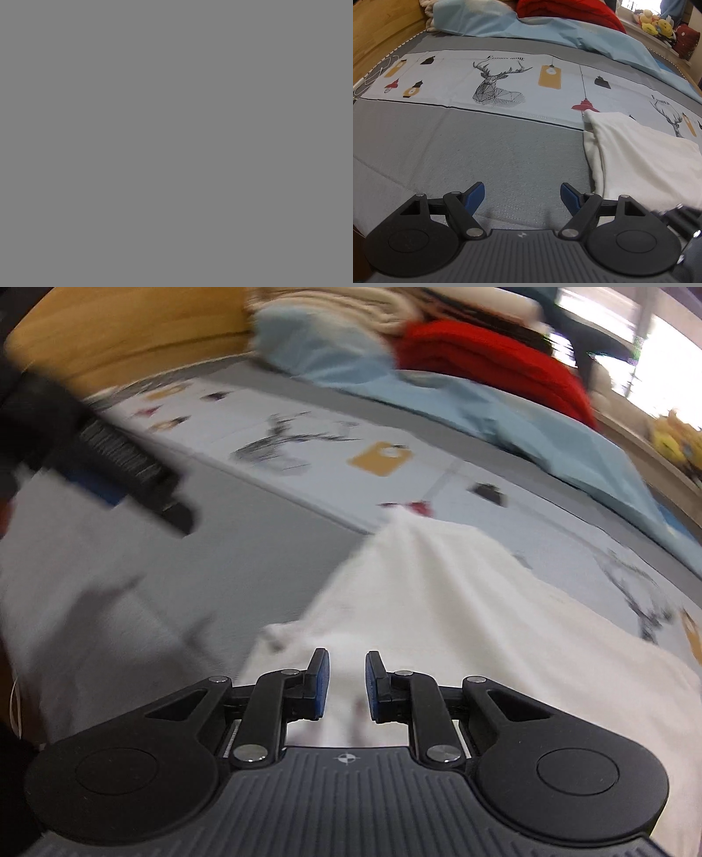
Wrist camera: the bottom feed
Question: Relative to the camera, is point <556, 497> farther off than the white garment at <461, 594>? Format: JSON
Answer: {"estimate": true}

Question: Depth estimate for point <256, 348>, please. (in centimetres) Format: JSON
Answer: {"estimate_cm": 81.0}

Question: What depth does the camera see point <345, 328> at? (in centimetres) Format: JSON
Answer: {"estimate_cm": 69.5}

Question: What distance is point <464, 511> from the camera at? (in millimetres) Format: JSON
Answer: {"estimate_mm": 413}

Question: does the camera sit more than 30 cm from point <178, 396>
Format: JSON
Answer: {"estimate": true}

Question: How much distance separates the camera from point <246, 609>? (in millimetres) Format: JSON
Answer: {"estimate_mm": 258}

